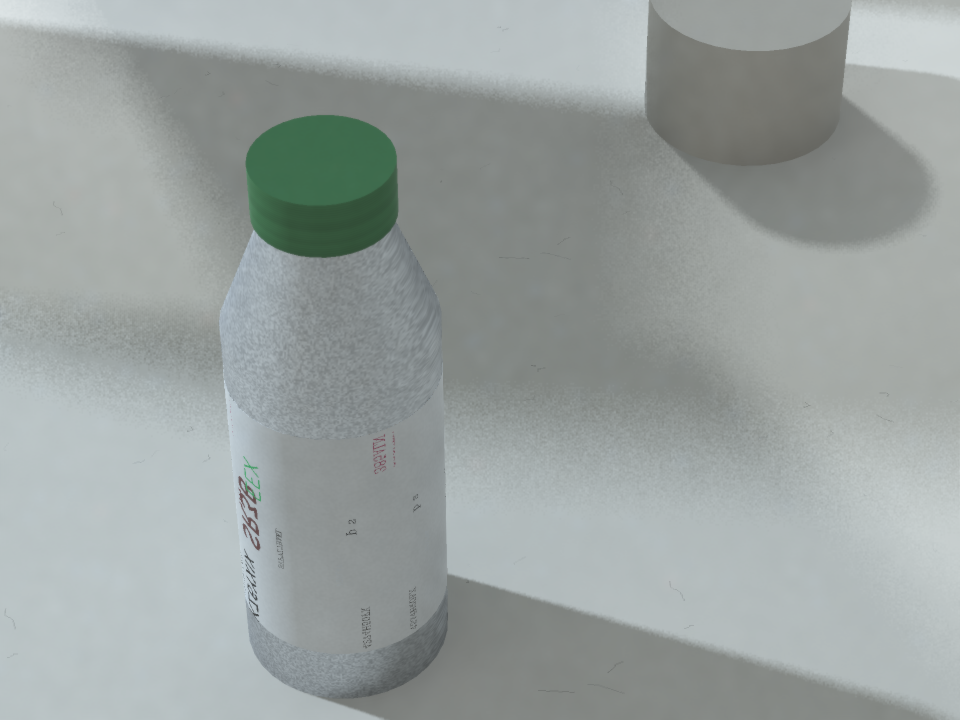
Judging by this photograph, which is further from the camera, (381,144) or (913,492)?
(913,492)

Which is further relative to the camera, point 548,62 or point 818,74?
point 548,62

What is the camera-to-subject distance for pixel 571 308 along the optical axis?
26.98 inches

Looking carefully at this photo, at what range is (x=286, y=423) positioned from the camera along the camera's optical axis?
0.529 meters

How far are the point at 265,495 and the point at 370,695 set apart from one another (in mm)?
63

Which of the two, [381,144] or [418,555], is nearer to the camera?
[381,144]

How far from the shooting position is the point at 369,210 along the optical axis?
506 millimetres

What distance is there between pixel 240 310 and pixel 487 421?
0.453 ft

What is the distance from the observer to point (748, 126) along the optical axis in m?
0.723

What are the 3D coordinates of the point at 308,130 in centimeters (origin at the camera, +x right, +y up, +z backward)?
(-3.4, 4.6, -51.9)

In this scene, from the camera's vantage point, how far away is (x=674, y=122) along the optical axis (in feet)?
2.407

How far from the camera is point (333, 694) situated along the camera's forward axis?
582 millimetres

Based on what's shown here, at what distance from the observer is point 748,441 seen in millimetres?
646

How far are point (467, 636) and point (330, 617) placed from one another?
44mm

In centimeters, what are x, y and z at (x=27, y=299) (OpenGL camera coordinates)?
(-12.1, 1.6, -68.9)

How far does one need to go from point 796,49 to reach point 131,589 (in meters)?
0.241

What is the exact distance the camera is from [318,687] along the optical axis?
581 millimetres
